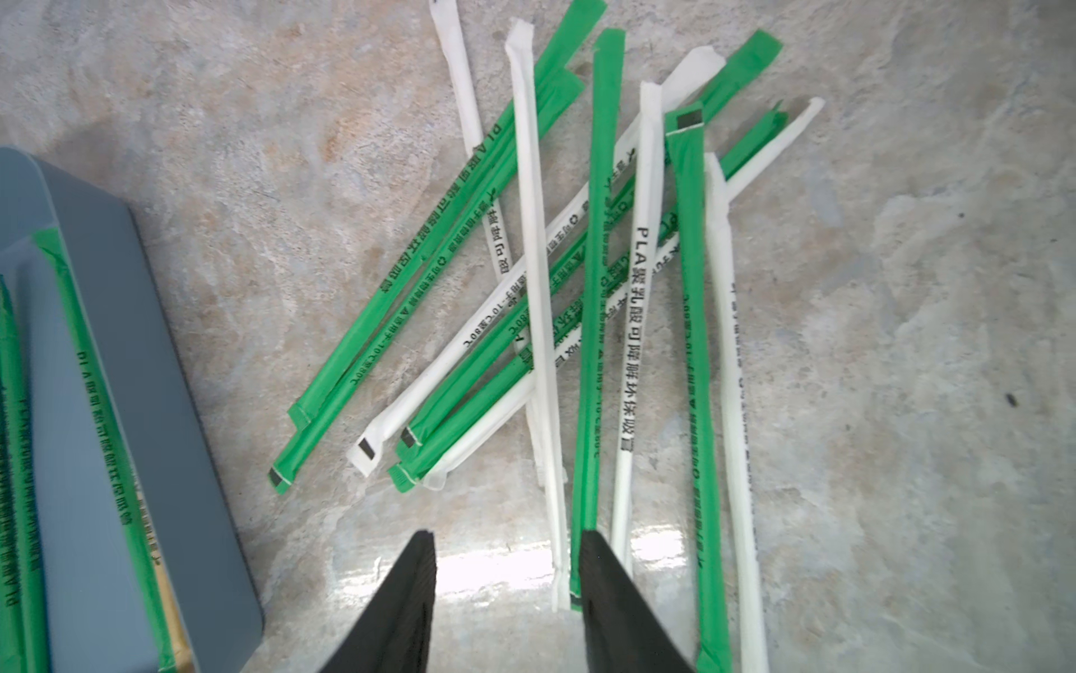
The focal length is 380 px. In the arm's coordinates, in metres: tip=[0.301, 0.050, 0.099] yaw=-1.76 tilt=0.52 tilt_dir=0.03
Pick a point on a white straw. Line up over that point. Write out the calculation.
White straw: at (551, 442)
Where the gripper would land: (540, 462)
Gap right in the picture ≈ 0.005 m
Gap up in the picture ≈ 0.009 m
Picture right, in the arm's axes = (cos(yaw), sin(yaw)) = (cos(-1.76), sin(-1.76)) = (-0.188, -0.982)
Picture up, in the arm's axes = (-sin(yaw), cos(yaw)) = (0.982, -0.188)
Move = gap right × picture right + gap up × picture up = 0.005 × (-0.188, -0.982) + 0.009 × (0.982, -0.188) = (0.008, -0.007) m
Goal = tip + move = (0.301, 0.050) + (0.008, -0.007) = (0.309, 0.043) m
Length of the move = √(0.008² + (-0.007)²) = 0.011 m
Lined up already (within 0.02 m)? 0.011 < 0.02, so yes
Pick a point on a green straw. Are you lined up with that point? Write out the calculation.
Green straw: at (140, 548)
Where the gripper would land: (540, 462)
Gap right in the picture ≈ -0.211 m
Gap up in the picture ≈ -0.051 m
Picture right, in the arm's axes = (cos(yaw), sin(yaw)) = (cos(-1.76), sin(-1.76)) = (-0.188, -0.982)
Picture up, in the arm's axes = (-sin(yaw), cos(yaw)) = (0.982, -0.188)
Move = gap right × picture right + gap up × picture up = -0.211 × (-0.188, -0.982) + (-0.051) × (0.982, -0.188) = (-0.010, 0.217) m
Goal = tip + move = (0.301, 0.050) + (-0.010, 0.217) = (0.291, 0.267) m
Length of the move = √((-0.010)² + 0.217²) = 0.217 m
Lined up (within 0.02 m)? 0.217 ≥ 0.02, so no
